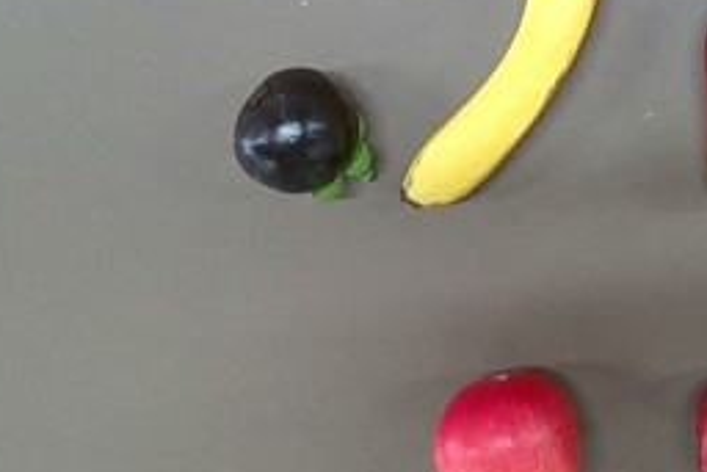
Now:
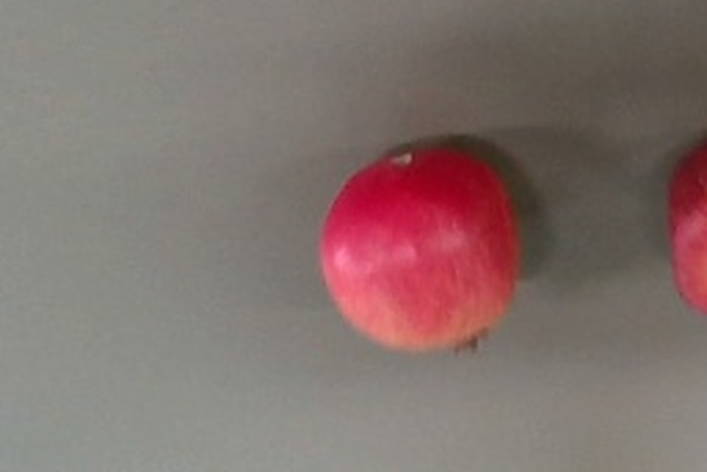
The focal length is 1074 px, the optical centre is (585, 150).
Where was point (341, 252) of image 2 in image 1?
[452, 441]
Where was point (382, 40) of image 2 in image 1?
[491, 290]
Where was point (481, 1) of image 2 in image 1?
[565, 264]
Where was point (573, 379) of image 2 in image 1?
out of view
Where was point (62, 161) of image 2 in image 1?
[234, 375]
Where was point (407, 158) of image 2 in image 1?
[504, 376]
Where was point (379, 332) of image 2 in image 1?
out of view
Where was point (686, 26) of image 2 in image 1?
out of view
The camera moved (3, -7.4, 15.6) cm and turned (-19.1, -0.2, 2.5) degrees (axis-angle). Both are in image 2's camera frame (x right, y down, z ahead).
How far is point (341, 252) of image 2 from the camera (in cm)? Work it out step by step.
Same point in image 1: (452, 441)
Lens distortion: small
Corrected for the turn = (452, 441) rotated by (19.1, 0.2, -2.5) degrees = (465, 81)
Parallax in y = 81 - 252 = -171 px
Pixels from centre = 81 - 150 = -69 px
Depth = (focal length · move down - pixels from centre · move ahead) / parallax = (1074 · (-7.4) - (-69) · 15.6) / (-171) = (-7947.6 - (-1076.4)) / (-171) = -6871.2 / (-171) = 40.2 cm
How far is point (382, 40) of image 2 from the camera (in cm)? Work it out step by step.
Same point in image 1: (491, 290)
Lens distortion: small
Corrected for the turn = (491, 290) rotated by (19.1, 0.2, -2.5) degrees = (492, -68)
Parallax in x = 492 - 382 = 110 px
Pixels from centre = 492 - 585 = -93 px
Depth = (focal length · move right - pixels from centre · move ahead) / parallax = (1074 · 3 - (-93) · 15.6) / 110 = (3222 - (-1450.8)) / 110 = 4672.8 / 110 = 42.5 cm
